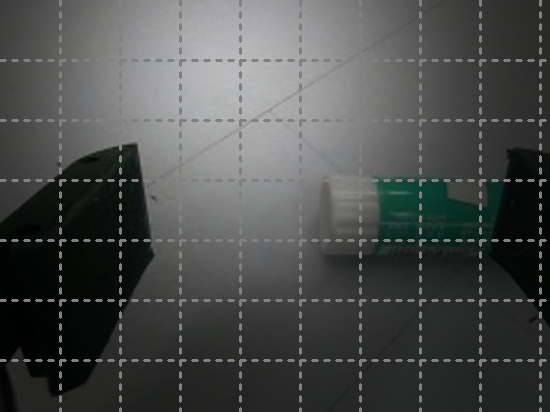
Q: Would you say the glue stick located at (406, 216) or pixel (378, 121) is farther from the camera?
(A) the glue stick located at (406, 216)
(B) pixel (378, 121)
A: B
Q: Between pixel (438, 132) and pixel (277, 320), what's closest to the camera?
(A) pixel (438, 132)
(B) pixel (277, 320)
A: B
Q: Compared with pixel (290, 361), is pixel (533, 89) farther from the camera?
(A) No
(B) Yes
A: B
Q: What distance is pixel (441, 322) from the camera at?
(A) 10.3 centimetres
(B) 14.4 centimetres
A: B
